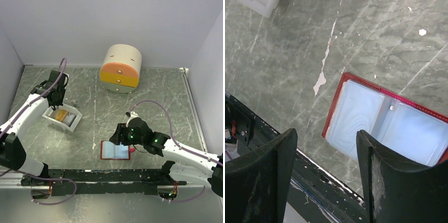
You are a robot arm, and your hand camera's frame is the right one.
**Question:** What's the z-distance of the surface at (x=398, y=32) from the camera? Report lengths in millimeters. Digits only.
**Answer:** 206

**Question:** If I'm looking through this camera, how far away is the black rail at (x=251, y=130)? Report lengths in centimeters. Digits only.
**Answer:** 39.5

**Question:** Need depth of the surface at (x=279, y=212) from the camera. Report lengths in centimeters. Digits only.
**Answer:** 10.4

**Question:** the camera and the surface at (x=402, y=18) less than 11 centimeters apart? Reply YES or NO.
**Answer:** NO

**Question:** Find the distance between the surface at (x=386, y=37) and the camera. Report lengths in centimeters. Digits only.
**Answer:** 21.4

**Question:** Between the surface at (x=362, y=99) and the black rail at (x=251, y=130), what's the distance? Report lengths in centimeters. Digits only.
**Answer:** 28.2

